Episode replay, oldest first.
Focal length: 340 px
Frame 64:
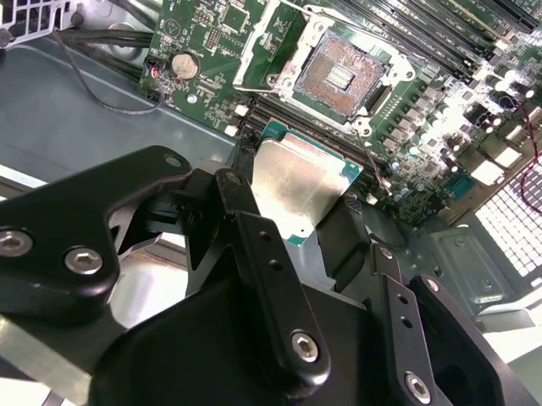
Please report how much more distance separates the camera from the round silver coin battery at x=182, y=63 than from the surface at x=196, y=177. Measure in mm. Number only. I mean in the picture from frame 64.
148
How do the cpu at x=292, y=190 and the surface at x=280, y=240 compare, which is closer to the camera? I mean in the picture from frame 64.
surface at x=280, y=240
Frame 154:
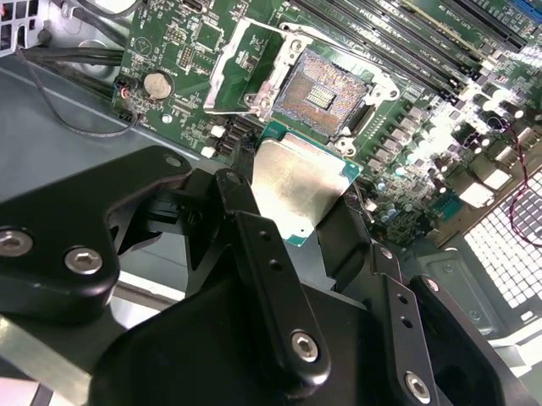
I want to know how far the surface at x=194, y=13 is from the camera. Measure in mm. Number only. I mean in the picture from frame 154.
226
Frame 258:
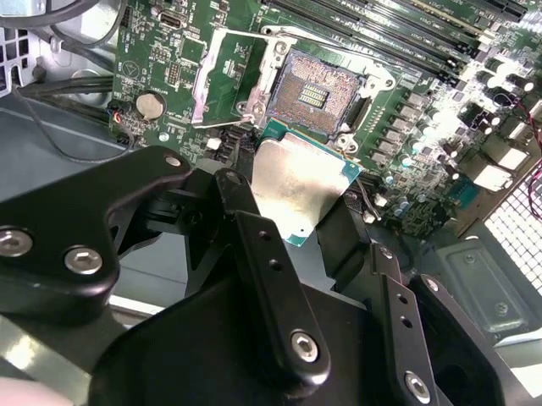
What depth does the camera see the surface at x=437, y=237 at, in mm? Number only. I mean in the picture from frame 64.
295
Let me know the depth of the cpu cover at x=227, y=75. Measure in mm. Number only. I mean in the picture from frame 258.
243
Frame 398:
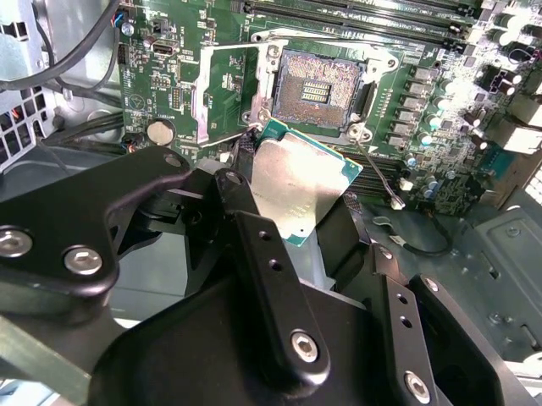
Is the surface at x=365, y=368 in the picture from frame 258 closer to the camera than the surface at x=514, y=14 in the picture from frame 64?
yes
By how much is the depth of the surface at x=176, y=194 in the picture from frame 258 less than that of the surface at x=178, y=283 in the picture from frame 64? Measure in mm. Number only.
325
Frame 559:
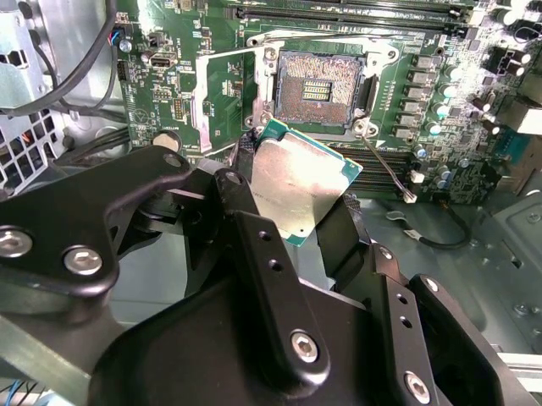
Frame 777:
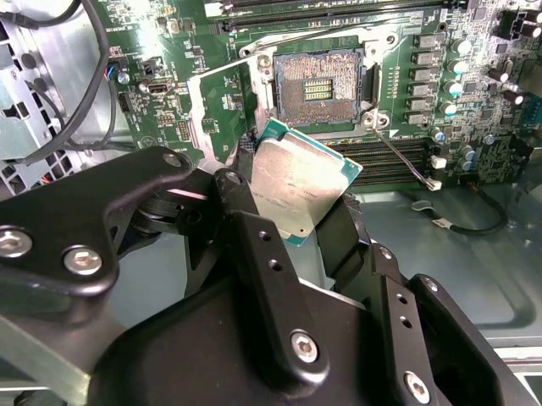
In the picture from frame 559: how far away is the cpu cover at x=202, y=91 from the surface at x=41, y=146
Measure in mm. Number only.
132
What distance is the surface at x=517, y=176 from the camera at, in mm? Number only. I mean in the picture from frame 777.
265
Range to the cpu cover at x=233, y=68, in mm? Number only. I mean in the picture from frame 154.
247
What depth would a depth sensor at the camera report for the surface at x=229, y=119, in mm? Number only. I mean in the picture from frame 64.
293
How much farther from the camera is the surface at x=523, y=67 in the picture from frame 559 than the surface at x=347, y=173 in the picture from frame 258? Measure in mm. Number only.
77
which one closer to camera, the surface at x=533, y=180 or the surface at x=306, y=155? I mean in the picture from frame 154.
surface at x=306, y=155
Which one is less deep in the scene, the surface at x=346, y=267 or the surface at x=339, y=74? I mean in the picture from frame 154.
surface at x=346, y=267
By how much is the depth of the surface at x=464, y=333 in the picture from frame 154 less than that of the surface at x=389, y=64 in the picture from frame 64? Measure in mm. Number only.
164
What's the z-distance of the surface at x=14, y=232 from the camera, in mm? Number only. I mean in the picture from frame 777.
62
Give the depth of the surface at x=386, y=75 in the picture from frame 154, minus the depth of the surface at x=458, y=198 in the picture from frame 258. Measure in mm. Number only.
-51
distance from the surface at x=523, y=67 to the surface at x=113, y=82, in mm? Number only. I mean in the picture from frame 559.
291
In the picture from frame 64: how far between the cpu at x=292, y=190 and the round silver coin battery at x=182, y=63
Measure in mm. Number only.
172
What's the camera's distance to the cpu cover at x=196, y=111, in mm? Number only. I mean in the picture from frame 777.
192
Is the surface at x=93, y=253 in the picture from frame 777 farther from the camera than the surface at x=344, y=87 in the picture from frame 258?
no
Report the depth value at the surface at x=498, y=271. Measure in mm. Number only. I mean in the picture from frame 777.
207
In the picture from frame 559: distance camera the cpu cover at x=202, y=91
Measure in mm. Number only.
245
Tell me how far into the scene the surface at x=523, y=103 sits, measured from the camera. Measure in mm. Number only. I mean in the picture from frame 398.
233
